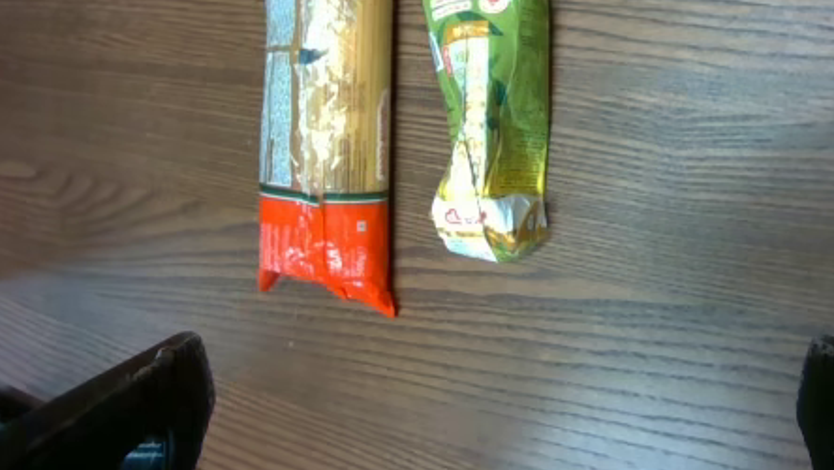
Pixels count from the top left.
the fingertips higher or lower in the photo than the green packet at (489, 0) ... Lower.
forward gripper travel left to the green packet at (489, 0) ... 211mm.
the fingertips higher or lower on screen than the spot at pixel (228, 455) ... Higher.
